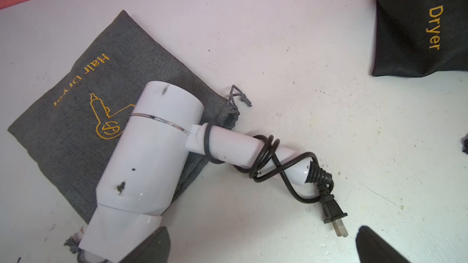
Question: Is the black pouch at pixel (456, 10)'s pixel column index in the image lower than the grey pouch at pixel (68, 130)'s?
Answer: no

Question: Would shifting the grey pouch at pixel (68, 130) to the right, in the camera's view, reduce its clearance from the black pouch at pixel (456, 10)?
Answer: yes

